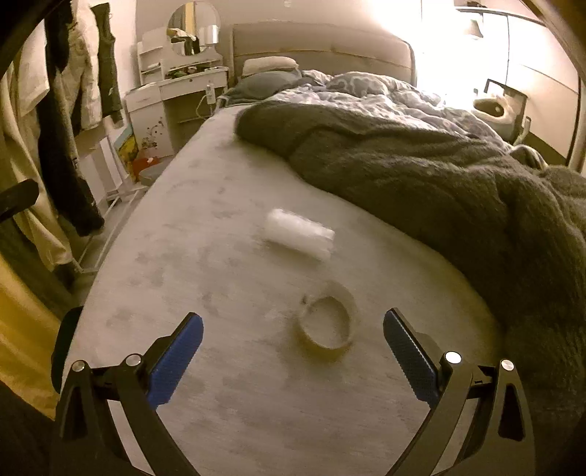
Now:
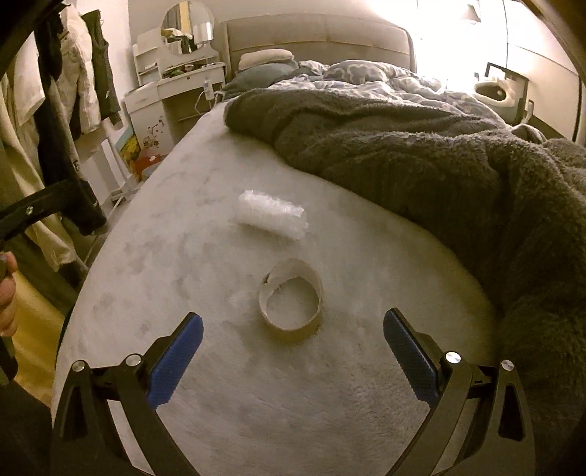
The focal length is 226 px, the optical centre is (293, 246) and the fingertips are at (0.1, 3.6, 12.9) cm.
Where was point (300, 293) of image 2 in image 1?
[331, 312]
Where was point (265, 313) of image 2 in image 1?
[307, 332]
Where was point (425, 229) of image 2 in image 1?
[441, 254]
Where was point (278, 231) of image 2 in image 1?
[307, 251]
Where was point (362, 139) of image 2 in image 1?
[381, 163]
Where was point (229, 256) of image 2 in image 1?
[256, 274]
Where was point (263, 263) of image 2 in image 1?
[293, 282]
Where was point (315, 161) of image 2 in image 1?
[334, 180]
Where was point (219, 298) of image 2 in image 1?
[252, 316]
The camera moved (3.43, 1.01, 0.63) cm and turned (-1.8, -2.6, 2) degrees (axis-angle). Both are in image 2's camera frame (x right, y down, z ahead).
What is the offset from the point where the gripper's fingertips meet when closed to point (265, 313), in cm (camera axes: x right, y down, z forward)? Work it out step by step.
Same point in image 1: (307, 332)
Lens distortion: small
With the camera's turn undone = (307, 332) rotated by (1.8, 2.6, -2) degrees = (320, 324)
Disparity in x = 320 - 265 = 55 px
Pixels from centre = 320 - 293 = 27 px
Depth = (focal length * move right - pixels from centre * move ahead) / disparity = (226 * 3.43 - 27 * 0.63) / 55 = (775.18 - 17.01) / 55 = 758.17 / 55 = 13.8 cm
Right of the camera = (x - centre x) * depth / focal length = (265 - 293) * 13.8 / 226 = -1.7 cm
Down from the camera = (y - centre y) * depth / focal length = (313 - 246) * 13.8 / 226 = 4.1 cm
From the fingertips = (right, down, depth) - fingertips = (-1.7, 4.1, 13.8) - (0.1, 3.6, 12.9) = (-1.8, 0.5, 0.9) cm
Between the fingers? maybe
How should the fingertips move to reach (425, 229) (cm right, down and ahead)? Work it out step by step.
Same point in image 1: (441, 254)
Lens distortion: too large to triangulate
Depth: about 19.2 cm
Right of the camera: about 12.9 cm
Down from the camera: about -1.7 cm
From the fingertips = (right, down, depth) - fingertips = (12.9, -1.7, 19.2) - (0.1, 3.6, 12.9) = (12.8, -5.3, 6.3) cm
Between the fingers? no
